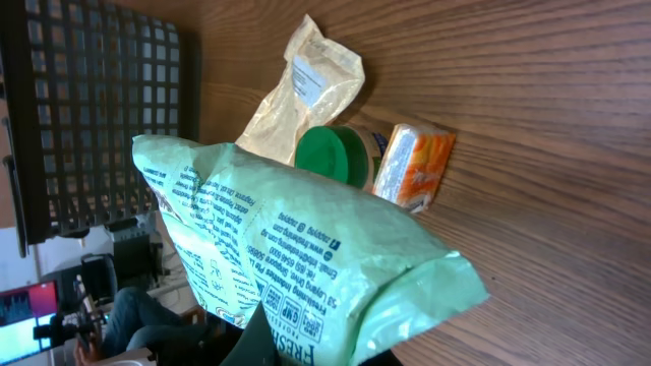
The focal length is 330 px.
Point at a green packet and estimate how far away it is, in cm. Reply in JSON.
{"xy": [295, 243], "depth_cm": 7.1}
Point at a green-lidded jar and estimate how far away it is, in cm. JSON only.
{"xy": [340, 150], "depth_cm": 25.4}
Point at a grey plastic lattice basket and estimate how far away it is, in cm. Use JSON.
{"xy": [100, 62], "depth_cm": 49.3}
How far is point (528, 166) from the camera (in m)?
0.234
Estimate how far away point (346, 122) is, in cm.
35.8
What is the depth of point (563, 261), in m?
0.224
